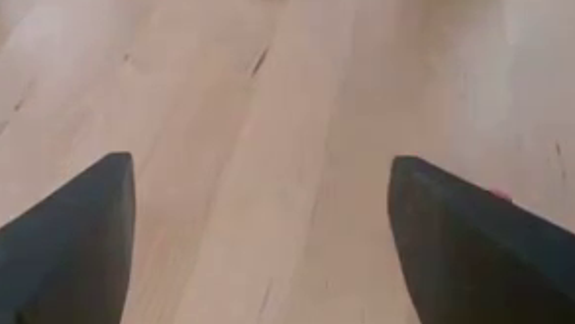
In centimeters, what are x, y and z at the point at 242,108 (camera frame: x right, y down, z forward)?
(-2.8, -3.2, 37.6)

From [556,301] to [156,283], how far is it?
0.244m

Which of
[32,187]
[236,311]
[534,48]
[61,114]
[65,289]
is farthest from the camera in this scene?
[534,48]

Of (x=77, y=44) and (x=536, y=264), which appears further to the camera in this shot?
(x=77, y=44)

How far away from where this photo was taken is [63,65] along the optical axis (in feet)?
1.348

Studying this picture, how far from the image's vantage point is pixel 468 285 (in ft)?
0.286

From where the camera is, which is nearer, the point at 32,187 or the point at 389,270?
the point at 389,270

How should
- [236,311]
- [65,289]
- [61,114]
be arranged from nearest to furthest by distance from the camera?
1. [65,289]
2. [236,311]
3. [61,114]

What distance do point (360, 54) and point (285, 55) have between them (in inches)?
1.85

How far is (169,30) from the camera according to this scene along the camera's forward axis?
43.6cm

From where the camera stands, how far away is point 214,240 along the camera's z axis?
0.311 m

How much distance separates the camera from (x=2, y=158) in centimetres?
35.3

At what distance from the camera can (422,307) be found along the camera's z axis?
10.0 cm

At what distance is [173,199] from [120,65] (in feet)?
0.411

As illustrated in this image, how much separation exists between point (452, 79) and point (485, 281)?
320 millimetres

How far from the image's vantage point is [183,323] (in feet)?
0.922

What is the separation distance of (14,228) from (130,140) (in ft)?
0.961

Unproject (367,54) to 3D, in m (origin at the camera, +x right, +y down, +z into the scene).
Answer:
(0.049, -0.069, 0.409)

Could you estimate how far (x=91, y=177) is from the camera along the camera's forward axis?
0.302 ft

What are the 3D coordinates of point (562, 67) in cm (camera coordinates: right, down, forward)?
(15.8, -5.6, 39.4)

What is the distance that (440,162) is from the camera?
1.128ft

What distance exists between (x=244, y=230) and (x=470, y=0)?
0.791 ft

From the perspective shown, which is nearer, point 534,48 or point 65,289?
point 65,289
